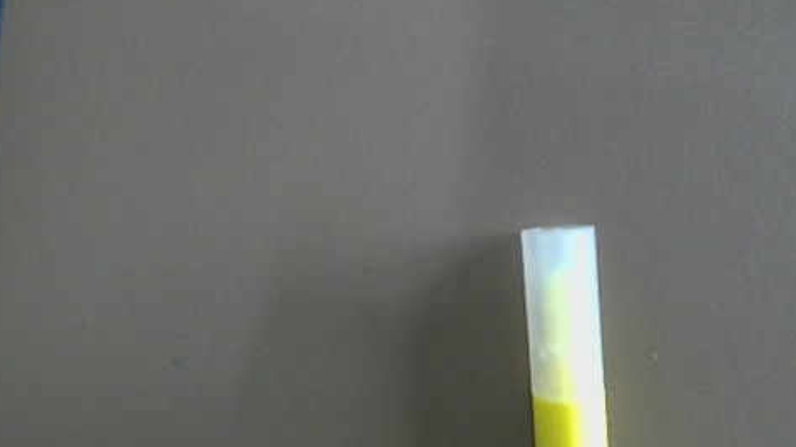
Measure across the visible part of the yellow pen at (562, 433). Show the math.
Actual span ≈ 1.5 cm
Opposite edges: (535, 435), (605, 430)
Span in the image = sqrt((605 - 535)^2 + (435 - 430)^2) = 70 px
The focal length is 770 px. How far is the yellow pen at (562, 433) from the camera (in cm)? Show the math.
Distance from the camera = focal length * actual span / span in the image = 770 * 1.5 / 70 = 16.5 cm
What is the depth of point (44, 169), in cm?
16.9
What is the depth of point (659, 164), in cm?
17.0
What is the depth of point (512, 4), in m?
0.17
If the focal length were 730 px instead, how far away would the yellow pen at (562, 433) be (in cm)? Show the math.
Distance from the camera = focal length * actual span / span in the image = 730 * 1.5 / 70 = 15.6 cm
